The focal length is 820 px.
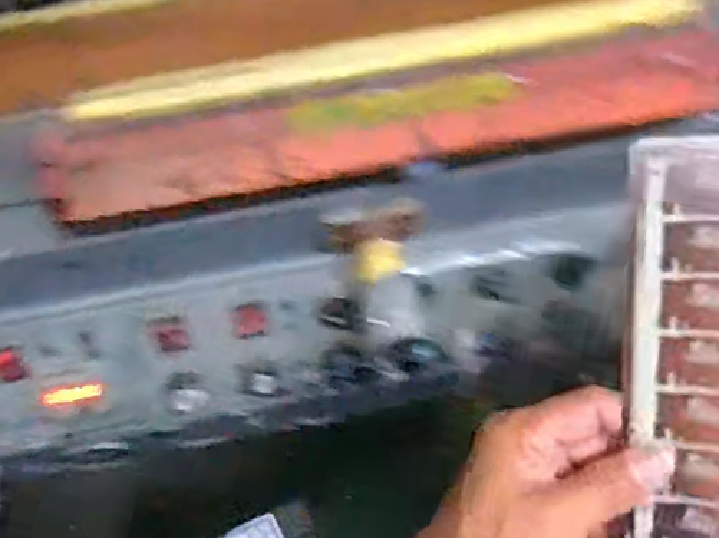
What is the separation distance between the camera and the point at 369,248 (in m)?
0.533

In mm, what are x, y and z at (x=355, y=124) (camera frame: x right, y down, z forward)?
(-3, -81, 460)

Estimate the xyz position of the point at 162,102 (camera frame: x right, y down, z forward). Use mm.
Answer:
(-113, -96, 461)

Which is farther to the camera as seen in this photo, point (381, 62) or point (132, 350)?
point (132, 350)

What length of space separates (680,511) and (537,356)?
27.8 cm

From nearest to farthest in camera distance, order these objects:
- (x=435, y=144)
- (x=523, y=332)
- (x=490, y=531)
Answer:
(x=490, y=531), (x=435, y=144), (x=523, y=332)

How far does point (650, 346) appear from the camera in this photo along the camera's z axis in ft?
1.167

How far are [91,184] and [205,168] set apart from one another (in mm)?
65

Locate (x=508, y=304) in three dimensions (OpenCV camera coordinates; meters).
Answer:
(0.108, 0.027, 0.613)

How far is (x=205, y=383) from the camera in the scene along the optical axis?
59.2cm

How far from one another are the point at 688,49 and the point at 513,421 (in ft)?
0.806

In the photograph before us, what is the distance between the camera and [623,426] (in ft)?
1.198

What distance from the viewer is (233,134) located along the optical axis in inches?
18.18

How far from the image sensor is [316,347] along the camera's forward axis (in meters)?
0.604

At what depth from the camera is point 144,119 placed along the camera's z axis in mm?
460

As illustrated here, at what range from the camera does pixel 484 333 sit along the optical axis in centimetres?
62.4

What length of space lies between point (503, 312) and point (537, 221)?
83 mm

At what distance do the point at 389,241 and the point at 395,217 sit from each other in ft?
0.054

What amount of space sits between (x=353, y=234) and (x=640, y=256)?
0.700 feet

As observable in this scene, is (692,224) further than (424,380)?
No

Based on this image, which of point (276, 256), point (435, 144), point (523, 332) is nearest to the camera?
point (435, 144)

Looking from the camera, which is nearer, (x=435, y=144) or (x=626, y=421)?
(x=626, y=421)

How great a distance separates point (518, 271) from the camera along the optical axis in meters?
0.598
